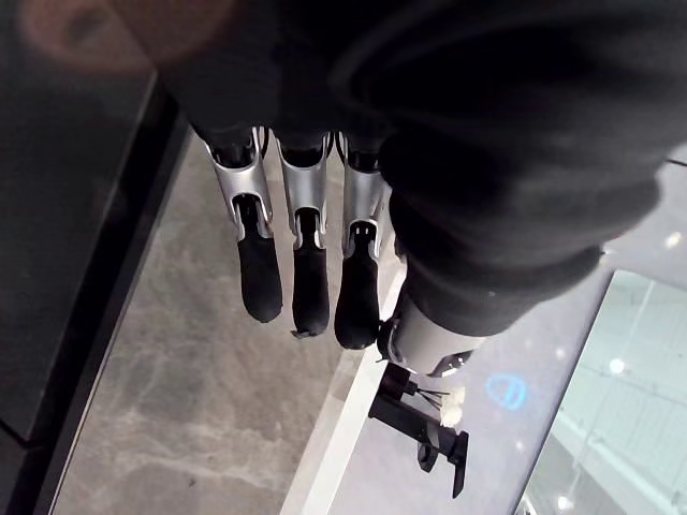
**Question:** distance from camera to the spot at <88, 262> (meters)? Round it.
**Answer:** 0.20 m

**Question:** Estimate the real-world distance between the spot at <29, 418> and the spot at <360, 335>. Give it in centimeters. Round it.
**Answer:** 24 cm

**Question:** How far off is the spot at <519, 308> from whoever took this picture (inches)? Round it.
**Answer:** 3 in

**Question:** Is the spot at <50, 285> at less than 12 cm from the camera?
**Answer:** no

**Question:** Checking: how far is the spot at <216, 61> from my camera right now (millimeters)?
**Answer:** 66 mm

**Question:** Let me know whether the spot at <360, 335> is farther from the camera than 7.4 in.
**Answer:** no

